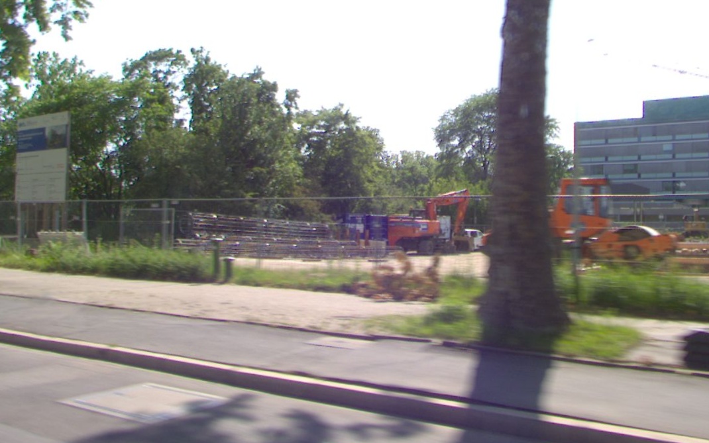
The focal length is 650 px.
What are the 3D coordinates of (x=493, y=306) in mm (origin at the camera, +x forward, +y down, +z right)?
(7955, 996, 1707)

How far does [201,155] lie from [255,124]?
151 inches

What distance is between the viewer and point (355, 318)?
32.0 ft

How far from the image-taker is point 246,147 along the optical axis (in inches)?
1455

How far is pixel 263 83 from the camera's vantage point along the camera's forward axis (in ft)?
144

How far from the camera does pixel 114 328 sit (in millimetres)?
9191

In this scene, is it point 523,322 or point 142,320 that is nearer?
point 523,322

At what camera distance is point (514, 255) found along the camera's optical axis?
7.85m

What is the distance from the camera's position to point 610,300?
1031cm

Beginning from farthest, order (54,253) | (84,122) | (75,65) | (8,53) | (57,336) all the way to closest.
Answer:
(75,65), (84,122), (8,53), (54,253), (57,336)

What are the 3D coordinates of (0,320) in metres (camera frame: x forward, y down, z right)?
(9.91, 1.42, -5.30)

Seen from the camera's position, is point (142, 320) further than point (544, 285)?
Yes

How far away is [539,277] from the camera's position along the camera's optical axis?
772cm

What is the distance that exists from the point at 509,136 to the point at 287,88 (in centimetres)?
3605

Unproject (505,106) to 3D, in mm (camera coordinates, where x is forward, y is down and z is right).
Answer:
(7959, -1364, 1866)

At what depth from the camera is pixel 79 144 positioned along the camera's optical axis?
35.4 meters

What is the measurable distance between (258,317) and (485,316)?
364cm

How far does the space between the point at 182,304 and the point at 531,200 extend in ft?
20.9

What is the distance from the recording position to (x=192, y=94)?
4393 centimetres

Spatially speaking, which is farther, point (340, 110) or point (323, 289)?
point (340, 110)

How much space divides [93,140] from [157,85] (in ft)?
23.9

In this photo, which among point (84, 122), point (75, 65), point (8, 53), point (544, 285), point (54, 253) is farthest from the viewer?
point (75, 65)

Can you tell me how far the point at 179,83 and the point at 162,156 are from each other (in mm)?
14928
